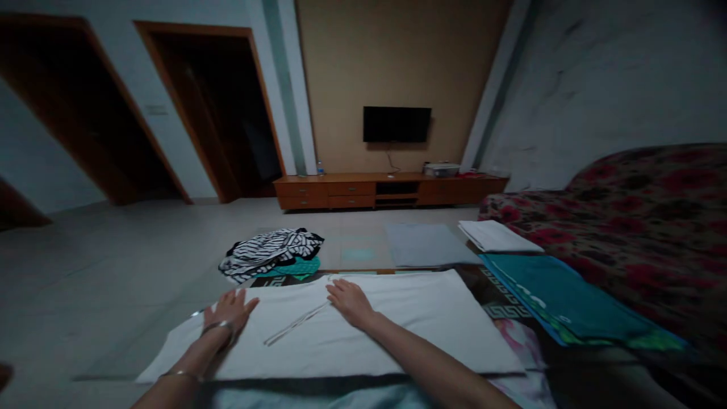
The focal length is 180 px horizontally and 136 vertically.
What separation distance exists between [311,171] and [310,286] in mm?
1941

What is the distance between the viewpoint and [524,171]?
1.781 m

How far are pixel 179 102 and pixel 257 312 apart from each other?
2.493 metres

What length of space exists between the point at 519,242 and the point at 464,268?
29.9 centimetres

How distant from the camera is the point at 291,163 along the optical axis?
2.066 m

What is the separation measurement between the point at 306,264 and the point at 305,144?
188.0 cm

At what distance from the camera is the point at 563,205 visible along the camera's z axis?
1.126 m

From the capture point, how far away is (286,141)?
190.7 centimetres

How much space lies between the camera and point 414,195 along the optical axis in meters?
1.984

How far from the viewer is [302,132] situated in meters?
1.885

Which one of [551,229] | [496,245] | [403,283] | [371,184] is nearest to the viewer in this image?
[403,283]

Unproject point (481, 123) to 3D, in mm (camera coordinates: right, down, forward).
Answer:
(1314, -1330, 2027)

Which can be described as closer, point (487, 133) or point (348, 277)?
point (348, 277)

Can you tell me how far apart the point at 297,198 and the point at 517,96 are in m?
2.530

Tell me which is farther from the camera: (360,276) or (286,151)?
(286,151)

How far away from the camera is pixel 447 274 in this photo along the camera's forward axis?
0.554 metres

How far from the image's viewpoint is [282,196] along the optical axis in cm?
192.5

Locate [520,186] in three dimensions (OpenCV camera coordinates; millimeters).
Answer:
(1594, -336, 1830)

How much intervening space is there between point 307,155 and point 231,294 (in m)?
1.951

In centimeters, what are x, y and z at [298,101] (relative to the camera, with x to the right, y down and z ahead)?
(-66.1, -141.2, 173.4)

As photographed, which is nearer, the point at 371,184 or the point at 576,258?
the point at 576,258

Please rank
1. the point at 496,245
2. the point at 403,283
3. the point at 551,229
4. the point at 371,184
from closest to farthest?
the point at 403,283
the point at 496,245
the point at 551,229
the point at 371,184

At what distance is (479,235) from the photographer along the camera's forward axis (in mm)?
762
